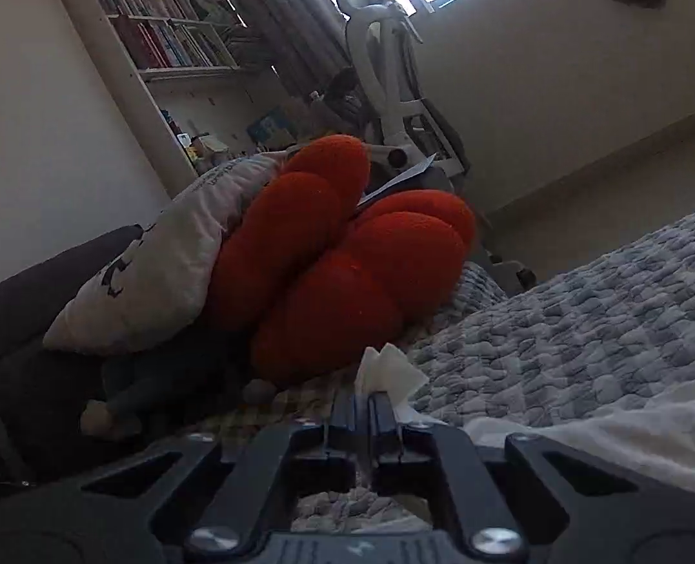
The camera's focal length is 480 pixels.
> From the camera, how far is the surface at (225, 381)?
about 68.4 cm
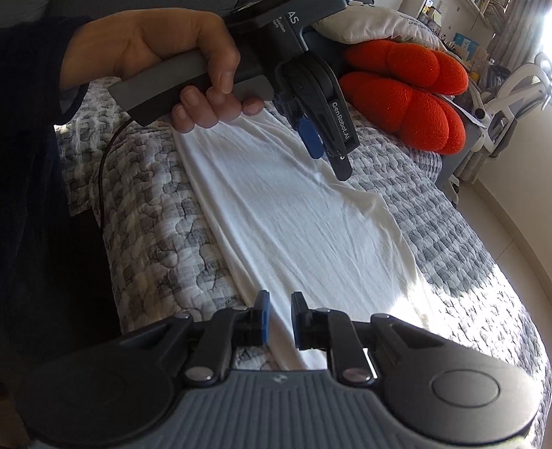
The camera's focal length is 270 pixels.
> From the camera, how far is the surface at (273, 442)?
about 3.6 cm
